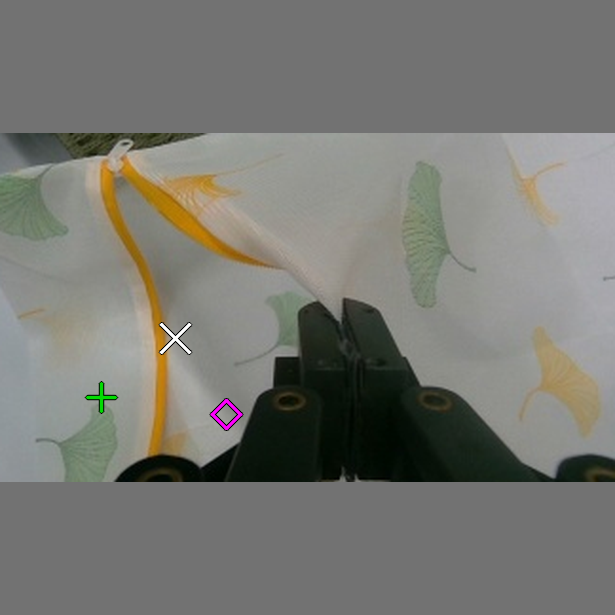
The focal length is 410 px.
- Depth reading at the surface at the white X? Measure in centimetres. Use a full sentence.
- The depth of the surface at the white X is 25.7 centimeters.
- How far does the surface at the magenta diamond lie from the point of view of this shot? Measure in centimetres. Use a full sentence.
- In camera coordinates, the surface at the magenta diamond has a depth of 23.7 centimeters.
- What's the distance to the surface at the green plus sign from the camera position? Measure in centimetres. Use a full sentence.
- The estimated depth of the surface at the green plus sign from the camera is 24.5 centimeters.
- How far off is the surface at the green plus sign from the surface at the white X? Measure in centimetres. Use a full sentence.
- The real-world distance between the surface at the white X and the surface at the green plus sign is approximately 5.6 centimeters.
